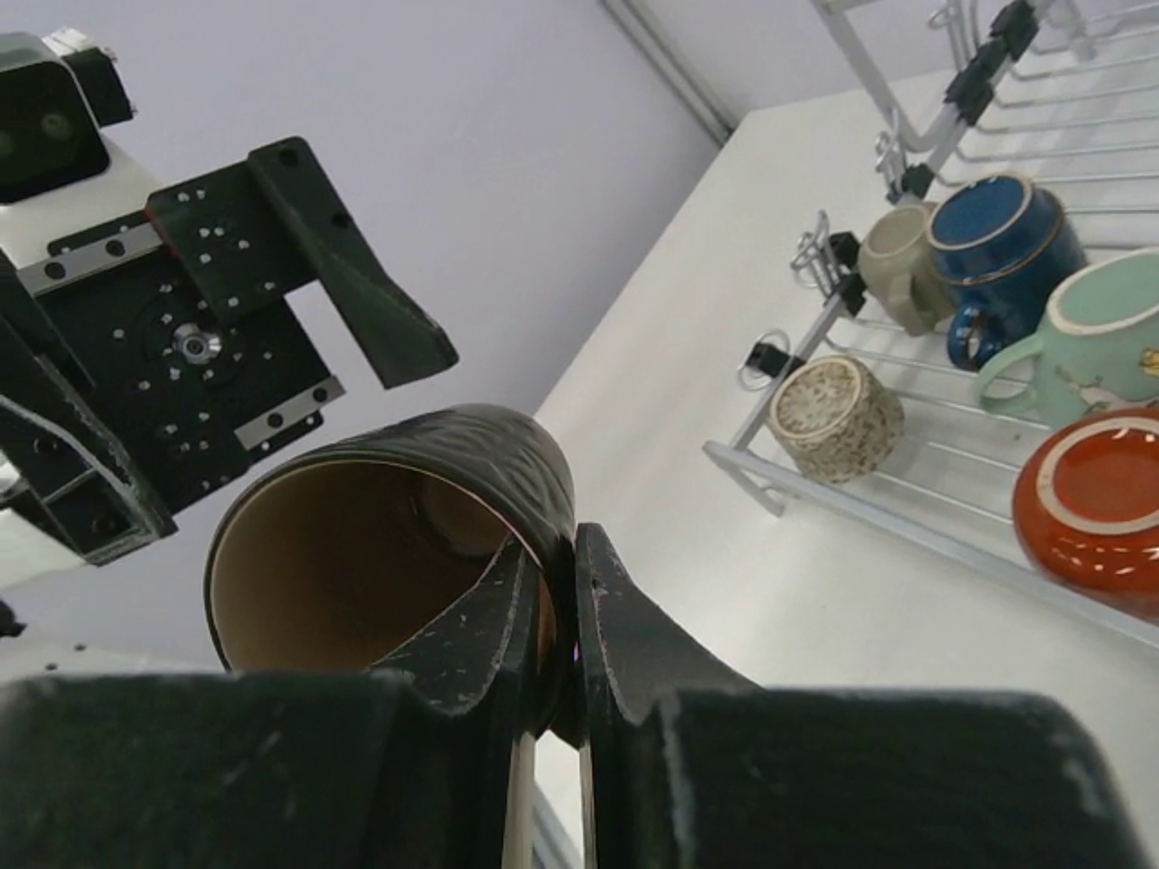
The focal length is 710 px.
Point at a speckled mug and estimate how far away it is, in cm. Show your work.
Position in the image: (835, 417)
Endpoints: (790, 376), (878, 464)
Span in the image = √((878 - 790)² + (464 - 376)²) = 124 px
True span ≈ 7.4 cm
Depth = focal length · true span / span in the image = 710 · 7.4 / 124 = 42.4 cm
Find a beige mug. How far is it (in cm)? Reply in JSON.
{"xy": [895, 263], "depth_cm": 41.5}
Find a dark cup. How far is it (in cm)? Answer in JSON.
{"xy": [359, 538], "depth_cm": 16.8}
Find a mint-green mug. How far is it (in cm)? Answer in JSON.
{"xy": [1092, 348], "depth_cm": 29.6}
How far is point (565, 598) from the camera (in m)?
0.101
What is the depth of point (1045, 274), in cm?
34.0
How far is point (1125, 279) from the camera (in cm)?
29.6
